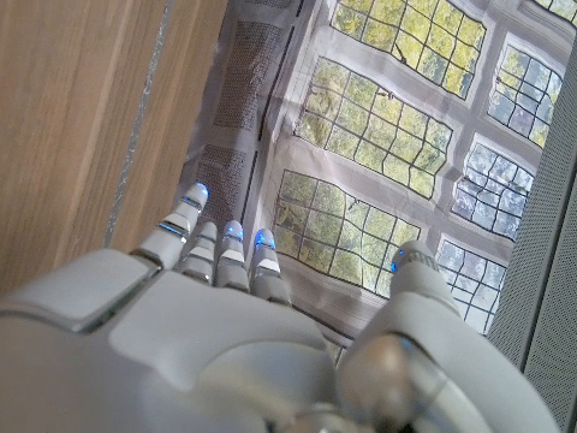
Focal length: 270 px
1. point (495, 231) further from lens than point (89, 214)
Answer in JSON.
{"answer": true}
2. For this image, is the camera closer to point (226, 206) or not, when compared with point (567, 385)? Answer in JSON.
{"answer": true}
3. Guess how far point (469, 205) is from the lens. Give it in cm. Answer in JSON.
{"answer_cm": 68.1}
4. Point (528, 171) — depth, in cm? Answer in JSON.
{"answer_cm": 71.3}
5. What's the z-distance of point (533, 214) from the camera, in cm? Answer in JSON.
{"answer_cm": 135.0}
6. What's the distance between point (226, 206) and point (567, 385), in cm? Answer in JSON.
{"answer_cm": 147.0}
